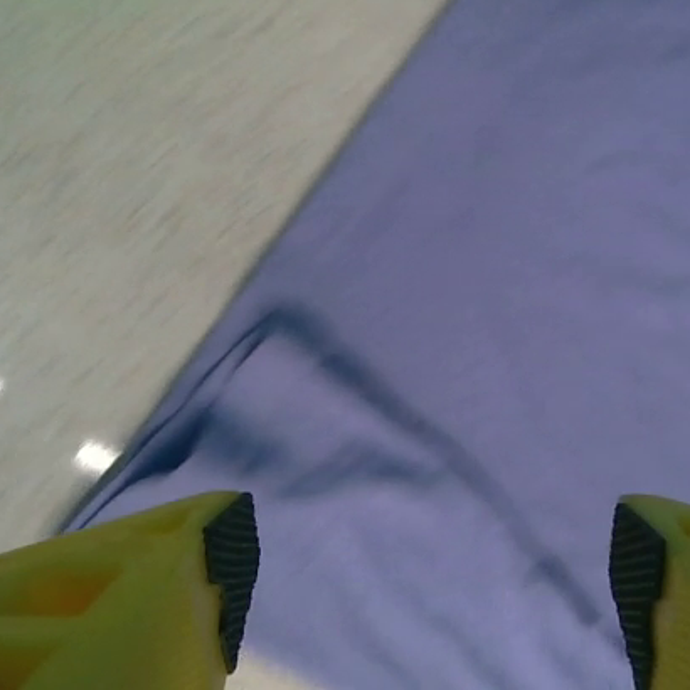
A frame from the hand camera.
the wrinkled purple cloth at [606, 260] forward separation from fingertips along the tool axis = 8.2 in
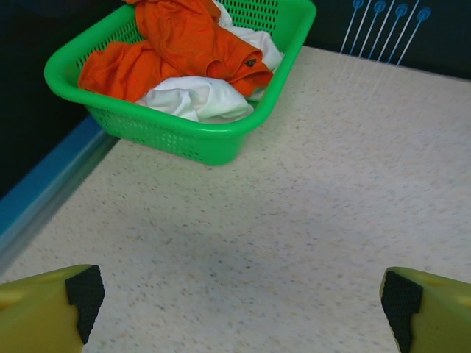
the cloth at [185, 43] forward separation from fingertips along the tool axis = 13.9 in
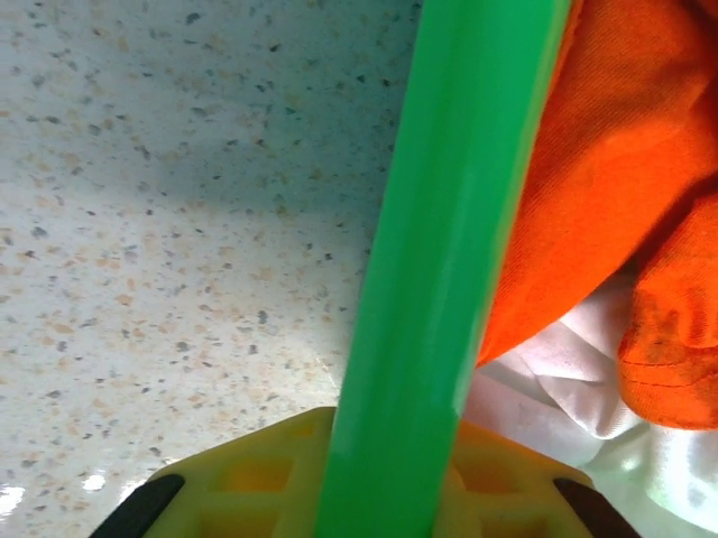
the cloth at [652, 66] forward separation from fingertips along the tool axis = 2.1 in
